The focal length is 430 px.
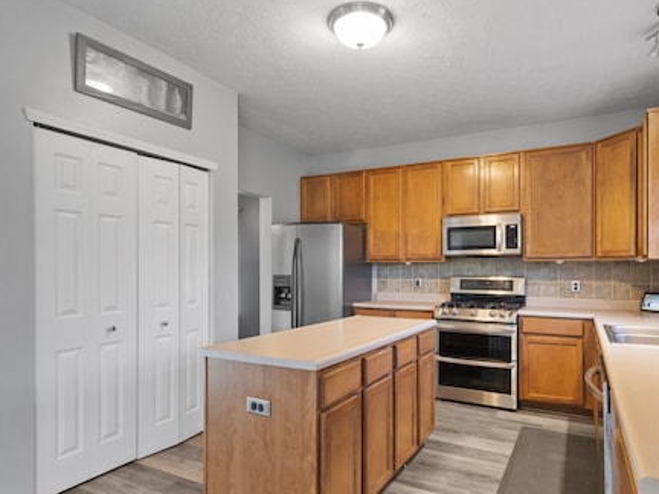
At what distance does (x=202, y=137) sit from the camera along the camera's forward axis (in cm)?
329

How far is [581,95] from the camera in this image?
3.46 meters

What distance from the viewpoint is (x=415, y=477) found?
247 cm

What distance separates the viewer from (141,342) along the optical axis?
2810mm

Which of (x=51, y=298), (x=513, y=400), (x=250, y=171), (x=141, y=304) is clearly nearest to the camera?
(x=51, y=298)

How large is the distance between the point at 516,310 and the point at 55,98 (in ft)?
12.2

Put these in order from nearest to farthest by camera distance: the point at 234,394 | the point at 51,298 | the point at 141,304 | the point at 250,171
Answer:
the point at 234,394 < the point at 51,298 < the point at 141,304 < the point at 250,171

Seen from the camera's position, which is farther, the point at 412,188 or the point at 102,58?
the point at 412,188

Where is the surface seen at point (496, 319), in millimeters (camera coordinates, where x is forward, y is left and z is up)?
(3684, -1503, -655)

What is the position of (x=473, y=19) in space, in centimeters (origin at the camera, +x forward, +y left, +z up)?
(248, -84, 131)

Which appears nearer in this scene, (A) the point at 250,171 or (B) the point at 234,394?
(B) the point at 234,394

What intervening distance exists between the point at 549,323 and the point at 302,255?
245 cm

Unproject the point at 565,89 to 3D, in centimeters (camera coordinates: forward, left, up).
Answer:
(335, -189, 125)

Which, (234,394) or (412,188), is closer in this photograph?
(234,394)

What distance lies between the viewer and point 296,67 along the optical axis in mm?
3154

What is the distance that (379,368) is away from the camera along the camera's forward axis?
2176mm

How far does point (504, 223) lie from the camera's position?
3.98 metres

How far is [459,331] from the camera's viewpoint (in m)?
3.85

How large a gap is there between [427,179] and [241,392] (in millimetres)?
3277

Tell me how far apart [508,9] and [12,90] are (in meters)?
2.63

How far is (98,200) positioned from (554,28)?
2.89m

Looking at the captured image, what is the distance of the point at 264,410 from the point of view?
69.3 inches

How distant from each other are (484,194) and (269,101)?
7.24ft
